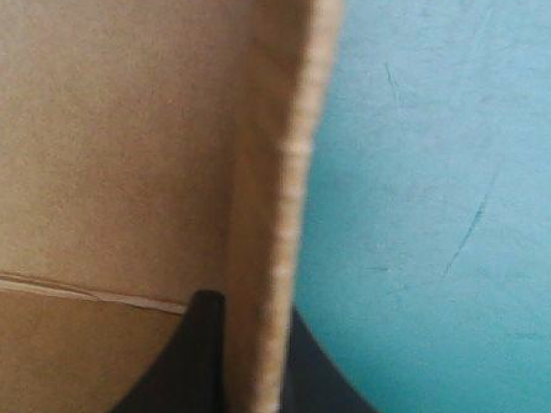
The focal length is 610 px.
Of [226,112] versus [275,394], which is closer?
[275,394]

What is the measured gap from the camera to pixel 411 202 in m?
0.215

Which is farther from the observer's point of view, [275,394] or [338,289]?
[338,289]

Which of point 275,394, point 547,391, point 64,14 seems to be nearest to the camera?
point 275,394

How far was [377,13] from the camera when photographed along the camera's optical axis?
20.2cm

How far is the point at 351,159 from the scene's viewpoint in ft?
0.696

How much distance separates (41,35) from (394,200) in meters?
0.129

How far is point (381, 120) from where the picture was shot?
8.24 inches

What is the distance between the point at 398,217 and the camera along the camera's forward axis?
217mm

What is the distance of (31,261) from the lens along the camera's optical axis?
209mm

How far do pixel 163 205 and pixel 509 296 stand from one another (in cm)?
12.4

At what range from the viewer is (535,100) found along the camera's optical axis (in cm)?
20.9

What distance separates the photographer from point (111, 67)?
19.1 centimetres

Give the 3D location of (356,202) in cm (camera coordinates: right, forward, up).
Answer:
(2.8, 21.5, 0.2)

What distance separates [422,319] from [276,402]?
0.487 feet

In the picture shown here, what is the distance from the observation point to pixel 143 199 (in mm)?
203

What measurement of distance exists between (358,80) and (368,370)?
0.104 metres

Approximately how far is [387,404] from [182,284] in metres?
0.087

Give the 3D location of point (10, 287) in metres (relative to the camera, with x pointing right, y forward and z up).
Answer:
(-0.093, 0.212, -0.029)

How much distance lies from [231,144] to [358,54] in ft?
0.172

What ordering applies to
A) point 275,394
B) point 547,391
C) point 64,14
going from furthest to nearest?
point 547,391 → point 64,14 → point 275,394

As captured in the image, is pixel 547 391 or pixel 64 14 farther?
pixel 547 391

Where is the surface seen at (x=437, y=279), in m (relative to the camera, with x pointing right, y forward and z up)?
(0.056, 0.221, -0.025)
